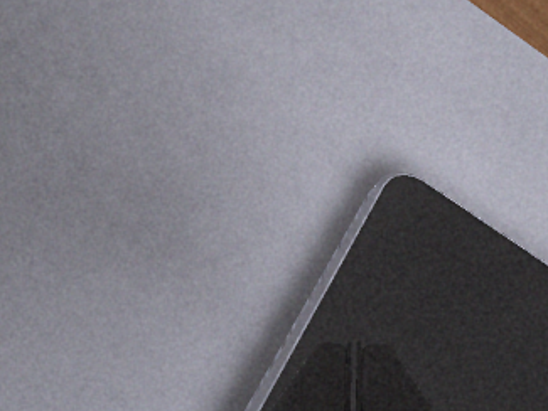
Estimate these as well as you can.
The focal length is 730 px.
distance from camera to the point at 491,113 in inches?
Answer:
9.0
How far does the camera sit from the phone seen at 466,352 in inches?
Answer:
6.9
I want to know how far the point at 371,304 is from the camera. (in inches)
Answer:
6.8
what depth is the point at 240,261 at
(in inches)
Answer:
7.0
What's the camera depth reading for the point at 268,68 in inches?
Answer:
8.2
